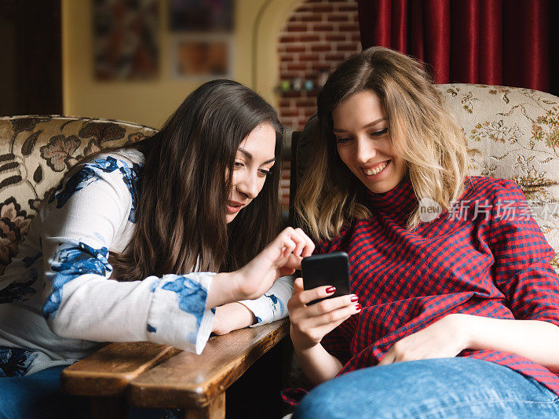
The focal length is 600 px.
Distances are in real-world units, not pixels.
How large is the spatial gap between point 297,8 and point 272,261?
520 centimetres

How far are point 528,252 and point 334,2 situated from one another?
16.6 feet

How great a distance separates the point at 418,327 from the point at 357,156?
0.39 metres

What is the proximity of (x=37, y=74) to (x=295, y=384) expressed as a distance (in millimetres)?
4988

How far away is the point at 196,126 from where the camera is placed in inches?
52.7

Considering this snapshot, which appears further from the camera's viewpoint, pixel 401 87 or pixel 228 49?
pixel 228 49

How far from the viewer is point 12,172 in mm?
1676

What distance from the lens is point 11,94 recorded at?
5790mm

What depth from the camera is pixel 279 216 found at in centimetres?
159

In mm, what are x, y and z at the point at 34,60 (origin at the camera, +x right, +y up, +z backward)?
(-2291, 1394, -5638)

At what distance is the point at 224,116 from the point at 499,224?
0.64 meters

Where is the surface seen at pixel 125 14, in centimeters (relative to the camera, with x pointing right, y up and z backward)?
(-148, 187, -576)

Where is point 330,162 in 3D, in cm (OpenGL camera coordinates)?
(13, 12, -153)

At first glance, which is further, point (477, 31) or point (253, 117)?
point (477, 31)

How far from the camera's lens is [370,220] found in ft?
4.85

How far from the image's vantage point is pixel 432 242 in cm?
133

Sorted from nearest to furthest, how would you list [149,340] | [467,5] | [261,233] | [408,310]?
[149,340]
[408,310]
[261,233]
[467,5]

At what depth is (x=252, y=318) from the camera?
130cm

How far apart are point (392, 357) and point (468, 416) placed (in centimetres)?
21

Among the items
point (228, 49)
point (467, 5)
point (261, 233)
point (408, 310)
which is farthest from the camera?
point (228, 49)

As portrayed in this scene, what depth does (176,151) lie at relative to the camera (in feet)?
4.40

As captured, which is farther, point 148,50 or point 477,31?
point 148,50

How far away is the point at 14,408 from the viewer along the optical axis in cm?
108
